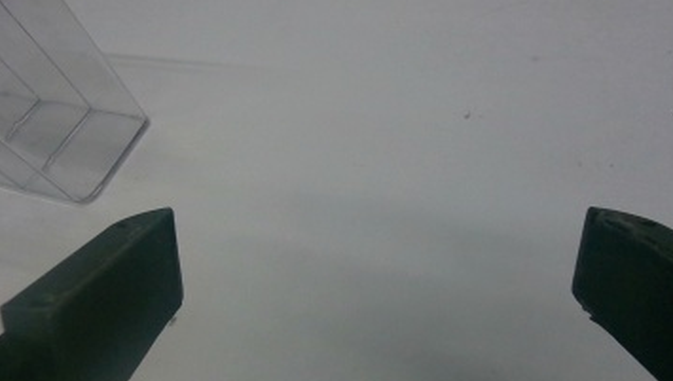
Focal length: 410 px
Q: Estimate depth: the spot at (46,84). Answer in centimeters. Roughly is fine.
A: 17 centimeters.
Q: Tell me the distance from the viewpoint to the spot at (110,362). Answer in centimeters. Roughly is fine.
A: 7 centimeters.
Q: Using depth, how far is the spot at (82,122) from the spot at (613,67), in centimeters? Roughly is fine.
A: 28 centimeters.
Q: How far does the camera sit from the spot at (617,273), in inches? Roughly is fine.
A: 3 inches.
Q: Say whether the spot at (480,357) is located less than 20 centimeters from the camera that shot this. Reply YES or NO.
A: YES.
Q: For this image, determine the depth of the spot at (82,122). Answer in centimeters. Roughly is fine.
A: 23 centimeters.
